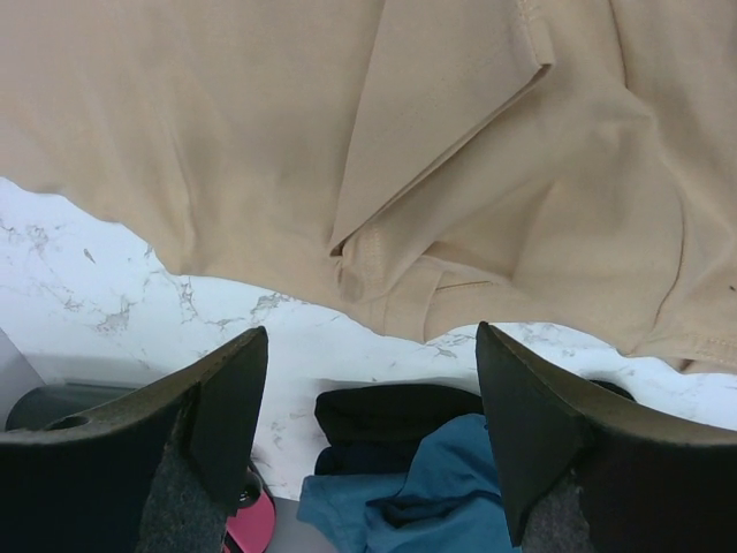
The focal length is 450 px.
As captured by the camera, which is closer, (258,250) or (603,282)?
(603,282)

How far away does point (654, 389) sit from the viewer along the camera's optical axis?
0.823ft

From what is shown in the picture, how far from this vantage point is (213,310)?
321 mm

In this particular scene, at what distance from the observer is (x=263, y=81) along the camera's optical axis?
0.21 meters

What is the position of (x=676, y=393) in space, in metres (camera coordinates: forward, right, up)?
(0.248, 0.167, -0.064)

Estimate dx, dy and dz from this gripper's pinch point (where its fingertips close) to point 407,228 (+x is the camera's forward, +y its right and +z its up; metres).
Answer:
(0.073, 0.017, 0.043)

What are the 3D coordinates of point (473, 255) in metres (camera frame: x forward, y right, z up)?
(0.215, 0.047, 0.011)

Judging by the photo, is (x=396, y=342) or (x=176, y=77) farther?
(x=396, y=342)

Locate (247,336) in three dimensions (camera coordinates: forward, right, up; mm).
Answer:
(132, -37, -17)

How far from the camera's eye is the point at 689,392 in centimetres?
24.5

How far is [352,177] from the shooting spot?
0.21 meters

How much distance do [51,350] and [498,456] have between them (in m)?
0.46

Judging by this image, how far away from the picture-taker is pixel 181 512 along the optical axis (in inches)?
3.24

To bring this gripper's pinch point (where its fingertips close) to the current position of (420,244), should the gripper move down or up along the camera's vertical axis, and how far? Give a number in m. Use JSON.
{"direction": "up", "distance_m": 0.035}

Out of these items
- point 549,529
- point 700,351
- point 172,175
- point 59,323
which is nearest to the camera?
point 549,529

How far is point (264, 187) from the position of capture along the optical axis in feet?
0.81

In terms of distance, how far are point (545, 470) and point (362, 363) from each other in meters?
0.22

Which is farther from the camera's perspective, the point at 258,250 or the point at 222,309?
the point at 222,309

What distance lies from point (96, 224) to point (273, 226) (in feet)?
0.45

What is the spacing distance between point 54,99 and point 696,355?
354 mm

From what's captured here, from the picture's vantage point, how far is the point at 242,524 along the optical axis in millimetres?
400

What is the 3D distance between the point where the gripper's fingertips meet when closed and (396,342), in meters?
0.14

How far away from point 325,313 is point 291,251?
48 millimetres

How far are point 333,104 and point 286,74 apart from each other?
0.085 ft

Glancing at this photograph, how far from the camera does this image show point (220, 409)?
0.10m

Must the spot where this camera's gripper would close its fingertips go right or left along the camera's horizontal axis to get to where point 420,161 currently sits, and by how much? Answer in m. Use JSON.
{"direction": "right", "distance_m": 0.021}

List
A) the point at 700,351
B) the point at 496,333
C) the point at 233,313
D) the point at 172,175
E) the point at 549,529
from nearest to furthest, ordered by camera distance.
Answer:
the point at 549,529 < the point at 496,333 < the point at 700,351 < the point at 172,175 < the point at 233,313
